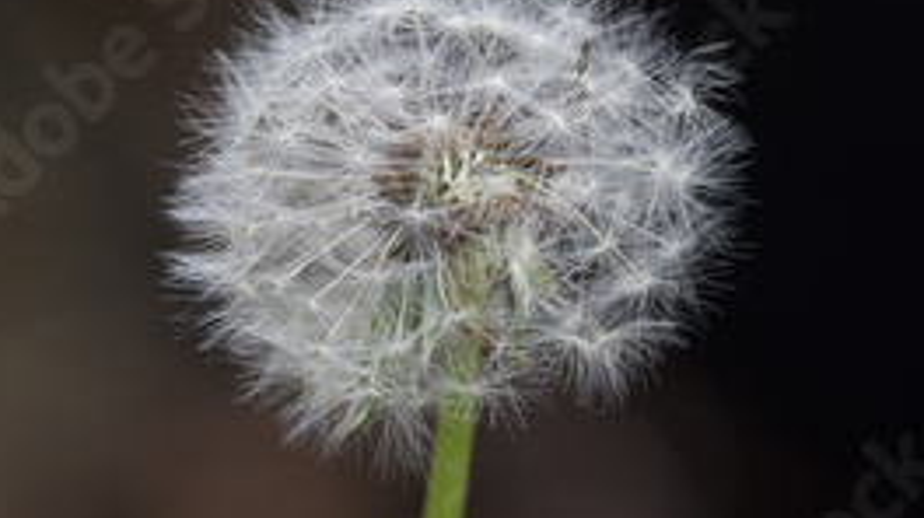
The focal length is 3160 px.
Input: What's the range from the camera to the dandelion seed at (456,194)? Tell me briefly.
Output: Maybe 0.227 metres.
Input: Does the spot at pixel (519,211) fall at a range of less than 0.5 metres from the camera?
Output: Yes.
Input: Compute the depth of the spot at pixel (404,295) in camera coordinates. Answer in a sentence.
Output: It's 0.231 metres away.
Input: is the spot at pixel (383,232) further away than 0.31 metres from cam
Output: No.
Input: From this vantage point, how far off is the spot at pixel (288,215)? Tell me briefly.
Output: Maybe 0.241 metres.
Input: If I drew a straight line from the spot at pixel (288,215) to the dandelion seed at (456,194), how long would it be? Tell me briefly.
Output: Around 0.018 metres.
